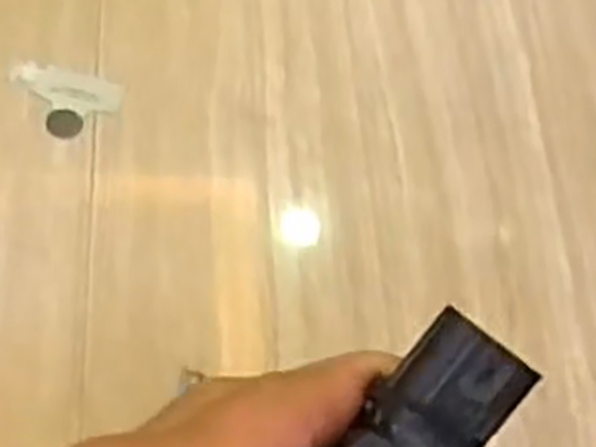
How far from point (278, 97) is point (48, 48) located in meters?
0.201

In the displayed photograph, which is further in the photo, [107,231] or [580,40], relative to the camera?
[580,40]

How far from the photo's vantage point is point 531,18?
1.067 metres

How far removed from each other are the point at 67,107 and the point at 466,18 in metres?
0.376

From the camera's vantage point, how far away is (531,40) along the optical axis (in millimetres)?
1049

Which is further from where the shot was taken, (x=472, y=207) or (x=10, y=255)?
(x=472, y=207)

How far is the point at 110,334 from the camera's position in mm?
811

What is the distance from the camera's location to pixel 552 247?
93.9cm

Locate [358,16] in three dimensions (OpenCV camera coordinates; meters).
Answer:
(0.054, -0.186, 1.038)

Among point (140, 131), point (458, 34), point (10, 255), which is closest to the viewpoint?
point (10, 255)

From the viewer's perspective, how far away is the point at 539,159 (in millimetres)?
981

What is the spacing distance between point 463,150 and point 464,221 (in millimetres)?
73

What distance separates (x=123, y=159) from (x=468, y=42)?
0.337 m

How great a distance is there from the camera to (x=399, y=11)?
104.9 cm

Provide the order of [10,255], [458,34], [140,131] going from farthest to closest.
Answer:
[458,34], [140,131], [10,255]

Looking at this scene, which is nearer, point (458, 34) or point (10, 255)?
point (10, 255)

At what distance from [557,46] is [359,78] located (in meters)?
0.193

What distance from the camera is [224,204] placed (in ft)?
2.937

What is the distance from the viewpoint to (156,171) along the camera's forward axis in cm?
90.8

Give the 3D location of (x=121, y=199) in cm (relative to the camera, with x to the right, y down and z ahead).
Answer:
(-13.8, -1.9, 88.6)

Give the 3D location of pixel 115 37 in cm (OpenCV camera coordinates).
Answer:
(-15.8, -16.1, 98.0)

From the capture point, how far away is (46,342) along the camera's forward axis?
2.629 ft

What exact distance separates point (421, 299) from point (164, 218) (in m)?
0.207
